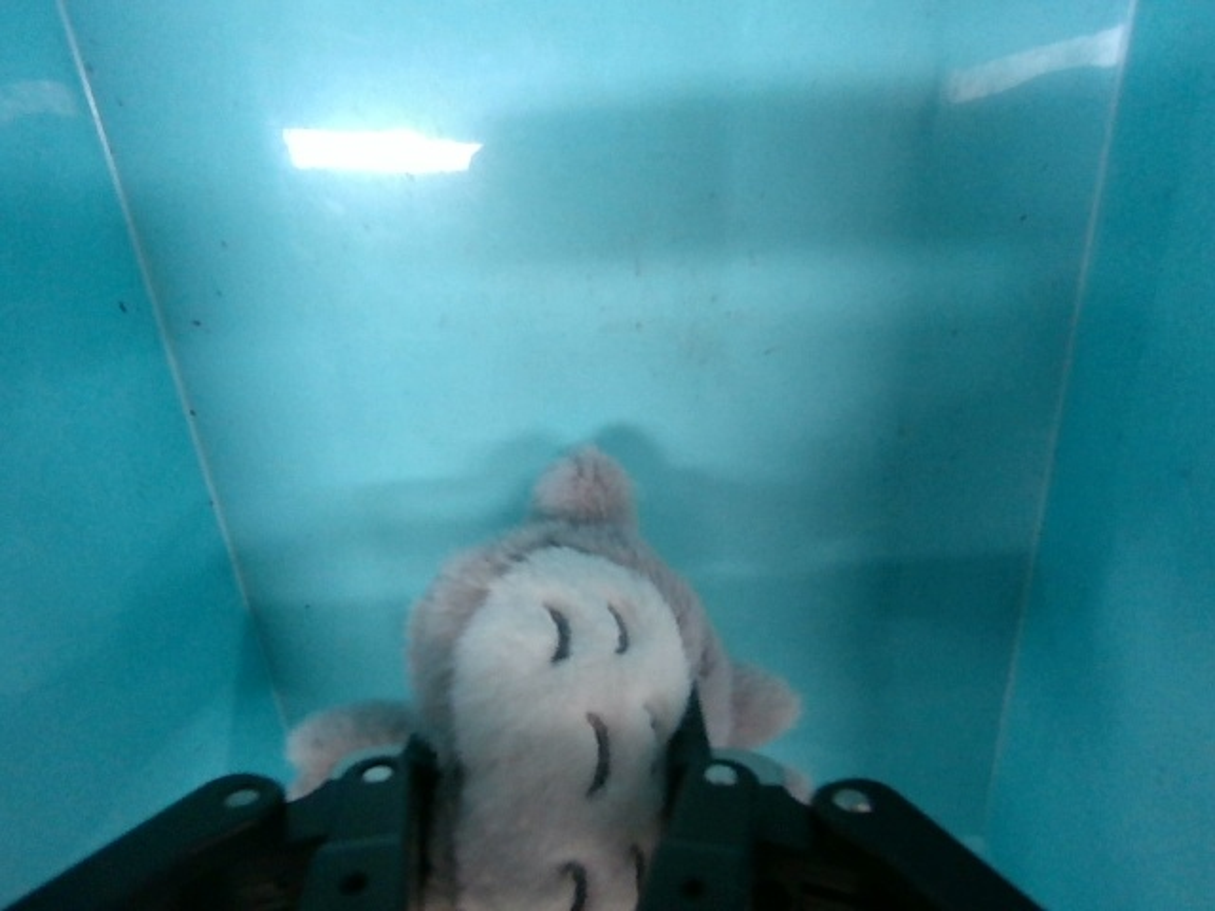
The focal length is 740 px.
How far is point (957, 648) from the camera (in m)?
0.210
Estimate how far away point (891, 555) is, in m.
0.198
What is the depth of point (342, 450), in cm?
18.6
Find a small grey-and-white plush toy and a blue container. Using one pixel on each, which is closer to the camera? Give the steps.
Small grey-and-white plush toy: at (562, 646), depth ≈ 12.6 cm
Blue container: at (855, 266), depth ≈ 16.8 cm
Comparison: 12.6 < 16.8
Answer: small grey-and-white plush toy
